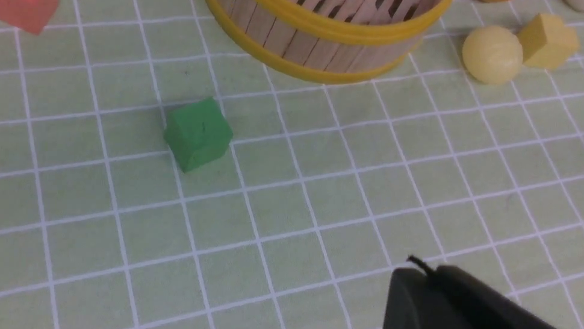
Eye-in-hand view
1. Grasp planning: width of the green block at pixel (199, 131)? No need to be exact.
5 cm
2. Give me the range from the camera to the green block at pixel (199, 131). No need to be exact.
38 cm
